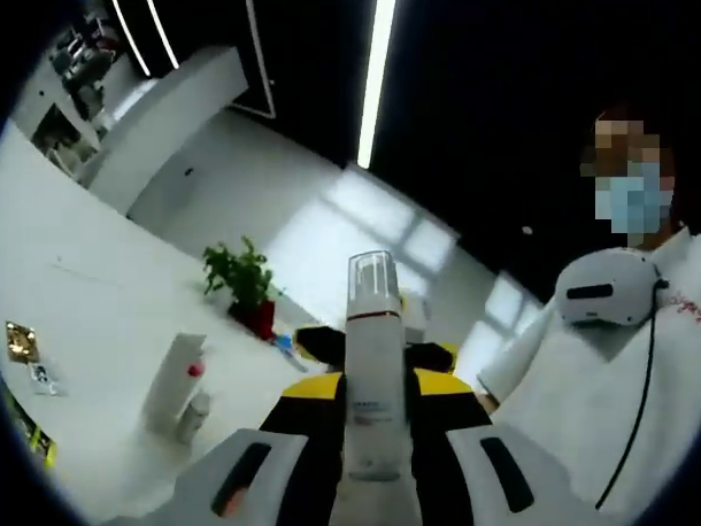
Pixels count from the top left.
farthest of the bottle located at 374,384 and the surface at 351,133:
the surface at 351,133
further back: the surface at 228,111 or the surface at 263,238:
the surface at 228,111
depth order the surface at 163,239 vs the surface at 249,332 - farther:
the surface at 163,239
the surface at 269,213 distance to camera:
2.73m
the bottle located at 374,384 to the surface at 269,213 dist:
2.87m
camera depth of the surface at 353,130:
2.67m
line length the surface at 353,130 to the surface at 163,239:
2.83m
